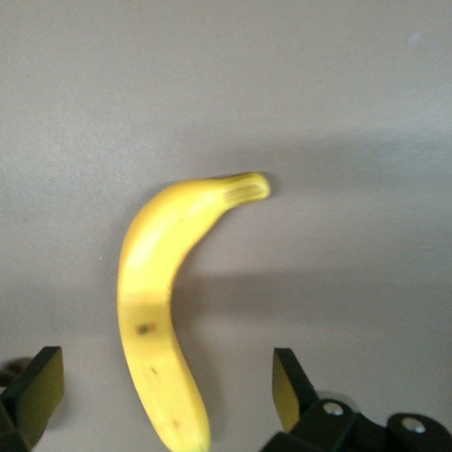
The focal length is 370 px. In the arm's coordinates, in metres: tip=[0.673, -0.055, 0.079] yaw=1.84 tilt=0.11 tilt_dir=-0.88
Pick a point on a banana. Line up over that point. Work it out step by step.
Banana: pixel (160, 302)
Going straight down, the gripper lands at: (187, 304)
Gap right in the image ≈ -0.012 m
Gap up in the image ≈ 0.013 m
Image right, in the arm's axes = (cos(yaw), sin(yaw)) = (cos(1.84), sin(1.84)) = (-0.266, 0.964)
Image up, in the arm's axes = (-sin(yaw), cos(yaw)) = (-0.964, -0.266)
Move = gap right × image right + gap up × image up = -0.012 × (-0.266, 0.964) + 0.013 × (-0.964, -0.266) = (-0.009, -0.015) m
New position = tip + move = (0.673, -0.055) + (-0.009, -0.015) = (0.664, -0.070) m
Distance to move = √((-0.009)² + (-0.015)²) = 0.017 m
Already lined up (within 0.02 m)? 0.017 < 0.02, so yes
